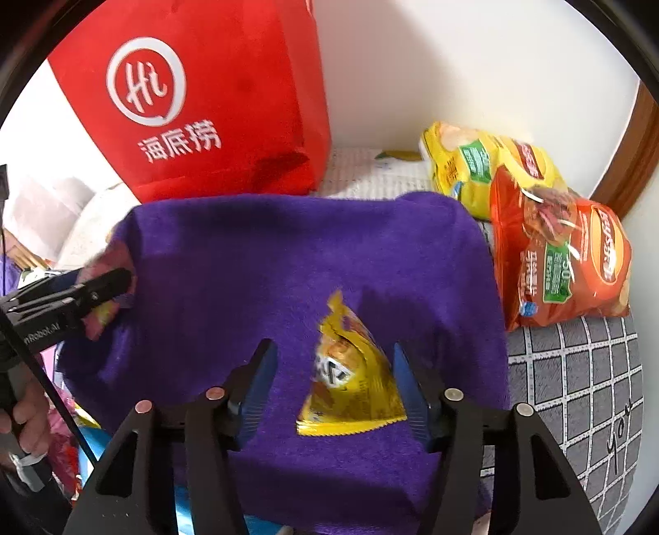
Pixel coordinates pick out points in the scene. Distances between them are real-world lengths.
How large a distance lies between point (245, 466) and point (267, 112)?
231 millimetres

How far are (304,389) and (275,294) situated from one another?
2.72 inches

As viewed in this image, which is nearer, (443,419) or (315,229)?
(443,419)

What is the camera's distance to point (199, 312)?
17.5cm

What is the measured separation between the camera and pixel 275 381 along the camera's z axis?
148 millimetres

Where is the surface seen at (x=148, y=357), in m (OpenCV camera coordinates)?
(-0.152, 0.063, 0.158)

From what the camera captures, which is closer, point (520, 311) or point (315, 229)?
point (520, 311)

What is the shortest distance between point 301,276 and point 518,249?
152mm

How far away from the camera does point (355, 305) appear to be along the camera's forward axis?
16.8 centimetres

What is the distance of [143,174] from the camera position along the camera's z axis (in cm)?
18.8

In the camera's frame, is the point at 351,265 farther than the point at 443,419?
Yes

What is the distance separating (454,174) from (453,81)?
129mm

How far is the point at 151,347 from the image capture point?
162 millimetres

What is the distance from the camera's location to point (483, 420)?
62mm

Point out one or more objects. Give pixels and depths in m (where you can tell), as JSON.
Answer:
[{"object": "grey checked cloth", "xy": [577, 370]}, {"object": "orange chip bag", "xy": [564, 255]}, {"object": "yellow snack packet", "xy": [350, 387]}, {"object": "towel", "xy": [268, 255], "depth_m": 0.191}, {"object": "yellow chip bag", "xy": [473, 164], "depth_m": 0.168}]

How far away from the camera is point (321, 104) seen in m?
0.197

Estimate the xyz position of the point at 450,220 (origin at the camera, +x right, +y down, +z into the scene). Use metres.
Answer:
(0.078, -0.040, 0.156)

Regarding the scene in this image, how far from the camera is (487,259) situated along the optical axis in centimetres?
13.8
